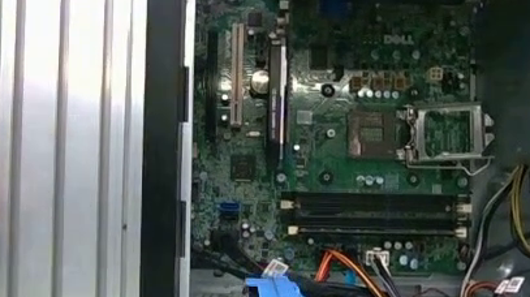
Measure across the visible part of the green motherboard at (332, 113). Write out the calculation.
Actual size ≈ 19.5 cm
Edges: (328, 245), (336, 18)
Size in pixels = √((336 − 328)² + (245 − 18)²) = 227 px
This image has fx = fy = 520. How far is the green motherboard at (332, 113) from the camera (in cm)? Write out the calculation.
Distance from the camera = focal length × actual size ÷ size in pixels = 520 × 19.5 ÷ 227 = 44.7 cm
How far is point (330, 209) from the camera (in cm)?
43.5
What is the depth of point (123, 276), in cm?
46.0
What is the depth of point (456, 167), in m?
0.430
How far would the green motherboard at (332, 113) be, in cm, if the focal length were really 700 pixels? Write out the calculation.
Distance from the camera = focal length × actual size ÷ size in pixels = 700 × 19.5 ÷ 227 = 60.1 cm
